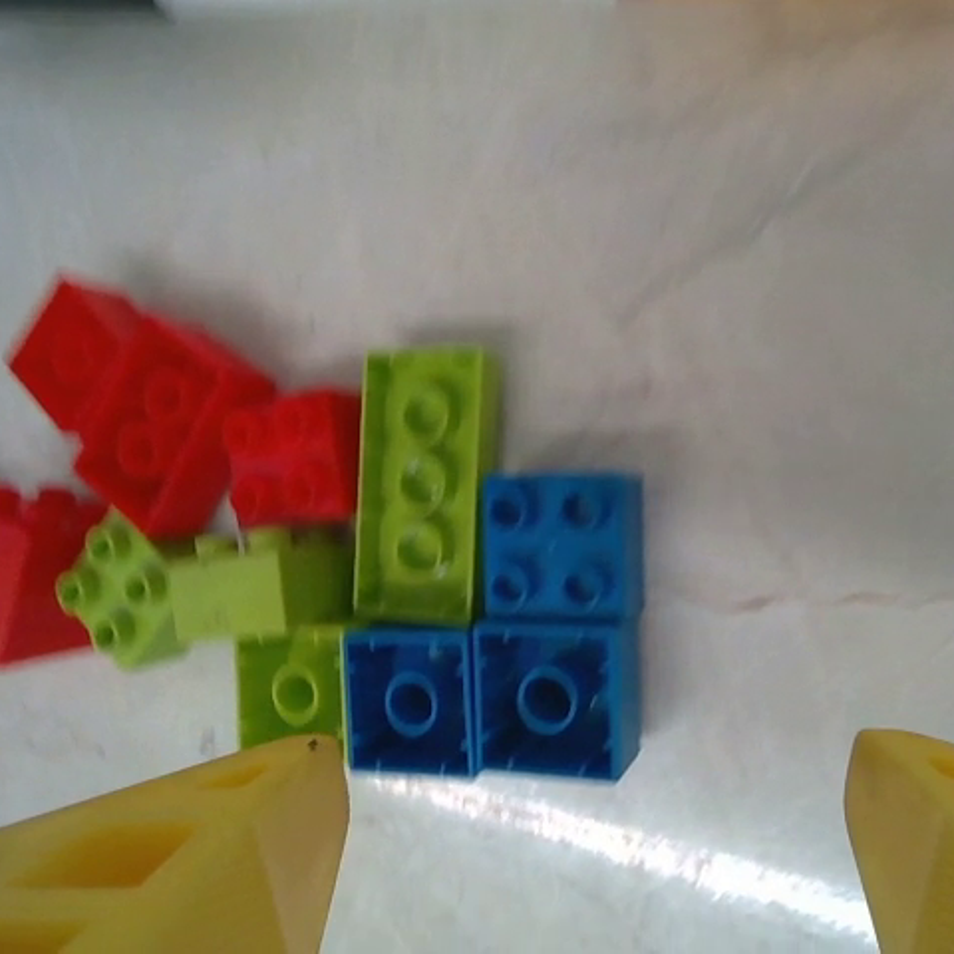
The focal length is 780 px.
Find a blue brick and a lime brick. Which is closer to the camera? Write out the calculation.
Blue brick: at (557, 684), depth: about 16.9 cm
Lime brick: at (116, 587), depth: about 20.4 cm
Depths: 16.9 < 20.4
Closer: blue brick
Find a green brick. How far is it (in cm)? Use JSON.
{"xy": [428, 418], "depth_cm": 18.8}
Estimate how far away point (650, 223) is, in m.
0.181
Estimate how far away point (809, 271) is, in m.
0.170
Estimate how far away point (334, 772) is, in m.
0.090
